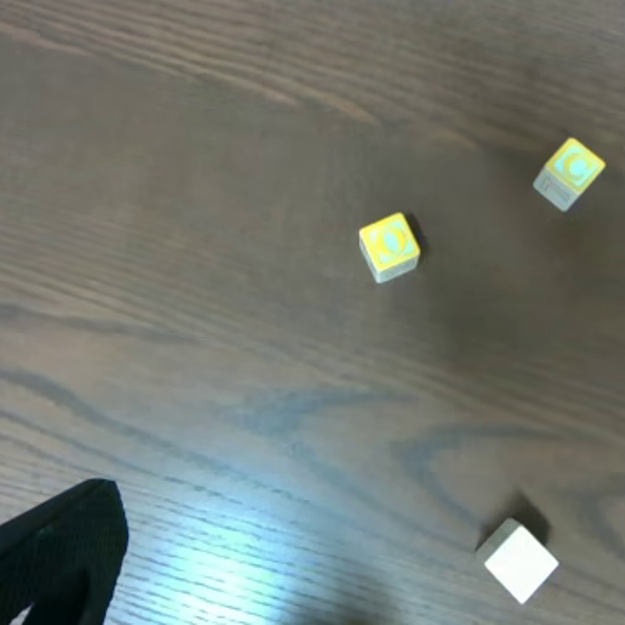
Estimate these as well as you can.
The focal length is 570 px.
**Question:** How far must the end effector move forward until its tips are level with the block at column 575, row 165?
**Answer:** 29.7 centimetres

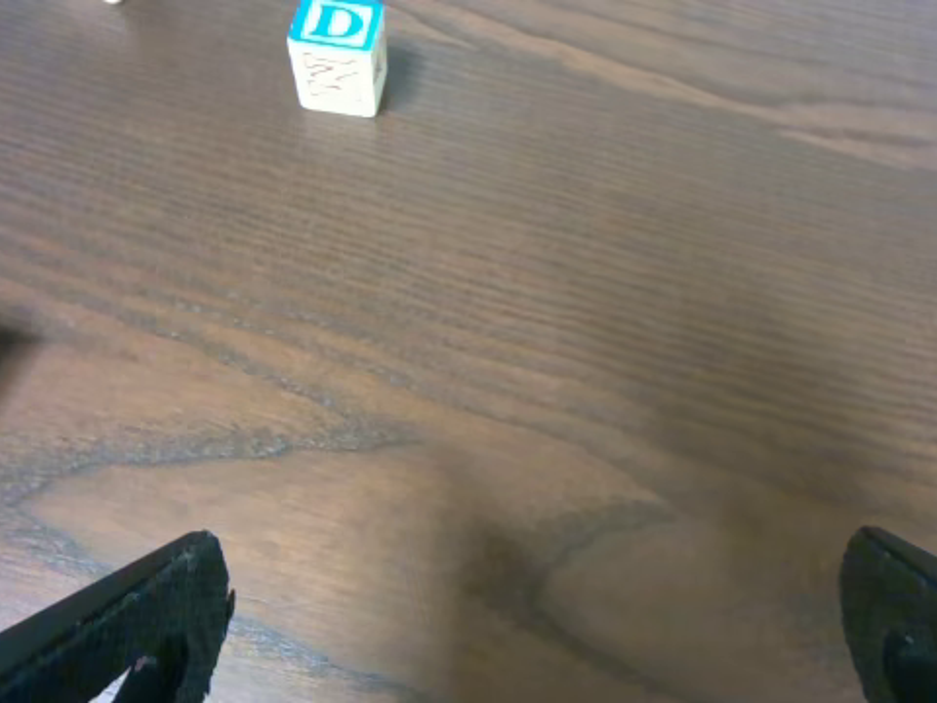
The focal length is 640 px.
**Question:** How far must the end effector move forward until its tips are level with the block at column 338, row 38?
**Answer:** 17.7 centimetres

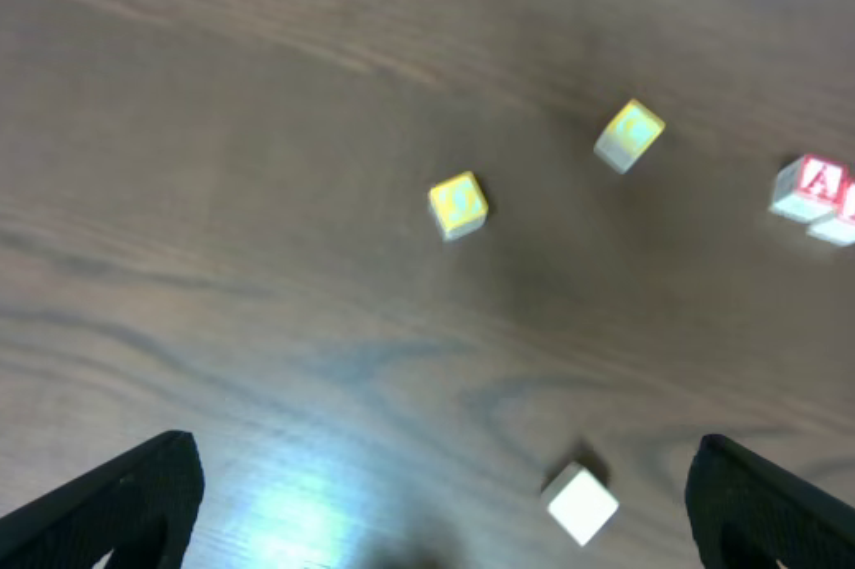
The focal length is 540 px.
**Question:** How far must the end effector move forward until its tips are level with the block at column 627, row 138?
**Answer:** 29.2 centimetres

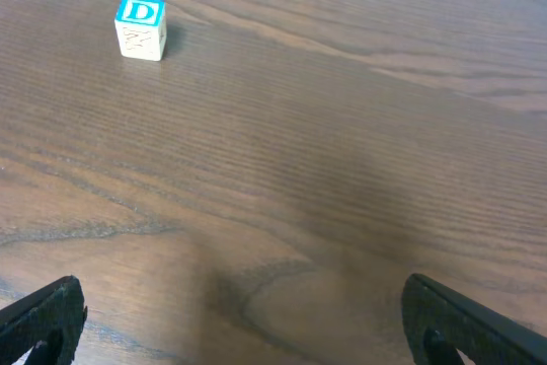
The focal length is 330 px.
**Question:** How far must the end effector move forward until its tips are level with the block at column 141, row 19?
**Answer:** 17.6 centimetres

